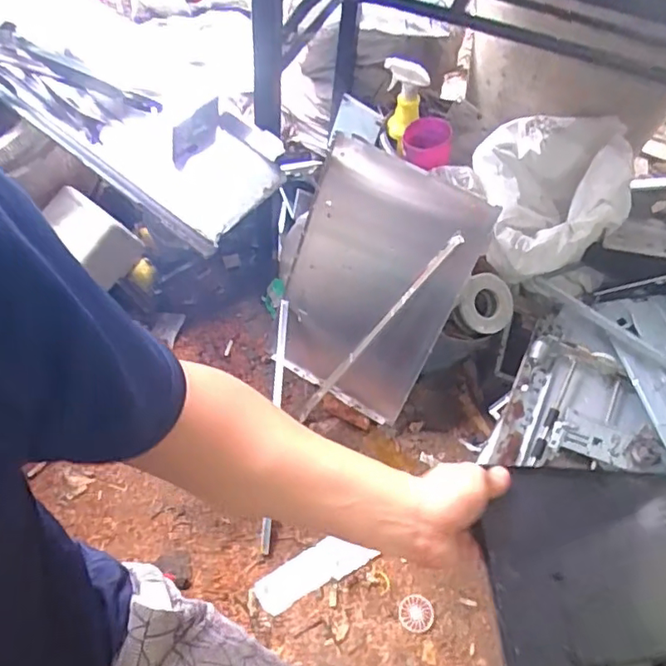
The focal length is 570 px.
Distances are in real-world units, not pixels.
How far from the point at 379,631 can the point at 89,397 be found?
2.415 ft

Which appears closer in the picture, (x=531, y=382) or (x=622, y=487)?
(x=622, y=487)

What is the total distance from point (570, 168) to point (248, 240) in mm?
605

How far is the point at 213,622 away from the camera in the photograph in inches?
18.75

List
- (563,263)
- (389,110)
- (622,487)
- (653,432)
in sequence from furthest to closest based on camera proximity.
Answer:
(389,110)
(563,263)
(653,432)
(622,487)

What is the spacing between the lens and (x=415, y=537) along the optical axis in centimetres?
43.0

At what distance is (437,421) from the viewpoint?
1.008 metres

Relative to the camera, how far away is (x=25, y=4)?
2.750 ft

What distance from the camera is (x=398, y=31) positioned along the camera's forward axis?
101.2cm

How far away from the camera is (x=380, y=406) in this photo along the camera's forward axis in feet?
3.293

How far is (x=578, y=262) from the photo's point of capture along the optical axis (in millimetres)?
1001

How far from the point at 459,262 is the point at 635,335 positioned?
0.982 feet

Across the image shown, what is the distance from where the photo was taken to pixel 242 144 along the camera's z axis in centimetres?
81.4

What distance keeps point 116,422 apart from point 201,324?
828mm

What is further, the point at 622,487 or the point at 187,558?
the point at 187,558

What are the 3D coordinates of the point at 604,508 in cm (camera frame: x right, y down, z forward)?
(25.7, 16.6, 53.7)

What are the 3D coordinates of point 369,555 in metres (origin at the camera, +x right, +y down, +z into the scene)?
(0.058, 0.350, 0.892)

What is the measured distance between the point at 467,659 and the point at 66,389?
2.610ft

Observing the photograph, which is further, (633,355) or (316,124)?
(316,124)

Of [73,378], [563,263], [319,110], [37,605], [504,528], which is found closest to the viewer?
[73,378]

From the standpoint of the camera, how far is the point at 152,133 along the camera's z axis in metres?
0.794

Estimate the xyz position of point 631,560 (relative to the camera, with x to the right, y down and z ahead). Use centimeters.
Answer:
(27.5, 21.0, 52.4)

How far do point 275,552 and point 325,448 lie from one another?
545mm
